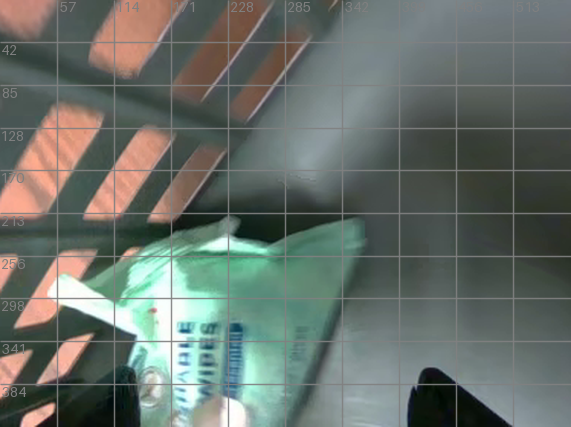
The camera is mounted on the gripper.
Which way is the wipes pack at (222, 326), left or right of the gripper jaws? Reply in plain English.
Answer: Left, judging by the image.
